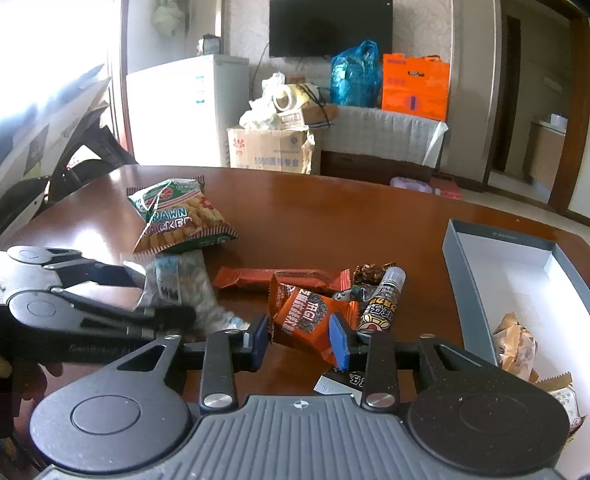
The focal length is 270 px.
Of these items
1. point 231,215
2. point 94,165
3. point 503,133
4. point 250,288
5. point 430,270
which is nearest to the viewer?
point 250,288

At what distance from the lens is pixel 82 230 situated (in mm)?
364

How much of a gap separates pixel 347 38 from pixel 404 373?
2.159 meters

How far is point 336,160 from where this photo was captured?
178.2 centimetres

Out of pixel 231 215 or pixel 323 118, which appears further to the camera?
pixel 323 118

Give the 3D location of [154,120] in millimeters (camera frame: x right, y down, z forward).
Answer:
(-1093, -986, 1690)

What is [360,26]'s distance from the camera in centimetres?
145.4

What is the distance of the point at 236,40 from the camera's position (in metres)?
1.794

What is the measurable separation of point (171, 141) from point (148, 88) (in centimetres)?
48.7

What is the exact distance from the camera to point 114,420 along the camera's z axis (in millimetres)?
43

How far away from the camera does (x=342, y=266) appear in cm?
30.1

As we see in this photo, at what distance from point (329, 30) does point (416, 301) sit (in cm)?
211.9

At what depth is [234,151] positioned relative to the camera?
1.541 meters

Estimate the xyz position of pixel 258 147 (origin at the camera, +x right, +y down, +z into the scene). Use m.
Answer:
(-0.235, -0.592, 1.481)

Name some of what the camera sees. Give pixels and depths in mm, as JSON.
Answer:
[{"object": "orange foil snack pouch", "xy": [306, 319], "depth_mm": 177}]

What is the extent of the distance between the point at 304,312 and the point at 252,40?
244.2 cm

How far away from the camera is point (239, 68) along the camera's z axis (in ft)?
5.517

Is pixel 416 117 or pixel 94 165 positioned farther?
pixel 416 117
